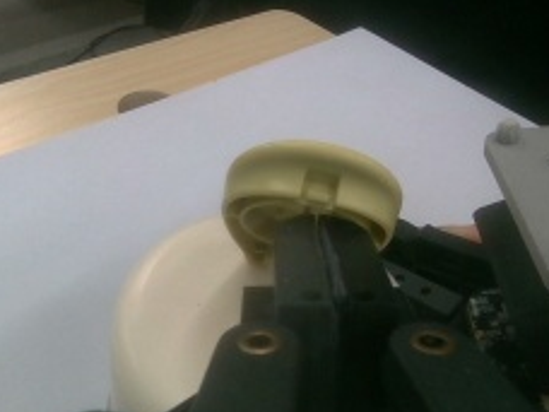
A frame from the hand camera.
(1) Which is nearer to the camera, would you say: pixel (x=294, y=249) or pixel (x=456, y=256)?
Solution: Pixel (x=294, y=249), I think.
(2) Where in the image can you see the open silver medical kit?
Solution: I can't tell, because I don't see any open silver medical kit.
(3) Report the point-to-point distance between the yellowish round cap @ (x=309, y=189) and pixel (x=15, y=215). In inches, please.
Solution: Just about 9.3 in.
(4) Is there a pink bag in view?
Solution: no
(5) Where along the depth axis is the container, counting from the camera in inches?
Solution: Around 4.7 in.
